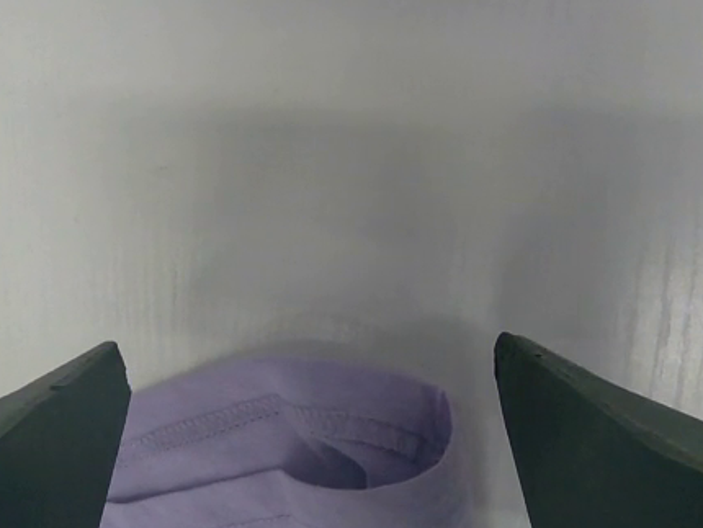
camera depth of the spot at pixel (378, 406) (centimetres) ... 17.1
camera depth of the spot at pixel (363, 327) (centimetres) ... 18.4
camera depth of the spot at pixel (250, 260) (centimetres) ... 18.7
